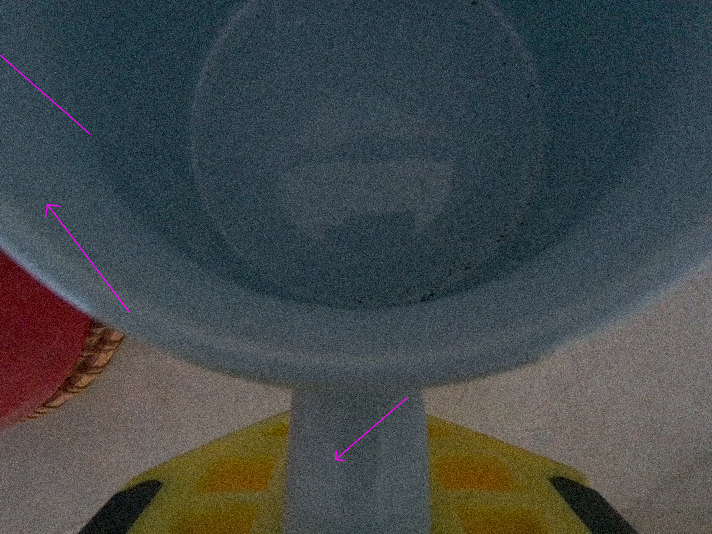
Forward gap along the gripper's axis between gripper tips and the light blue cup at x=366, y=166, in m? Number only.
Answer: 0.031
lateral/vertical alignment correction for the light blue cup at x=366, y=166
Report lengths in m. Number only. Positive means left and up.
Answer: [-0.003, 0.050]
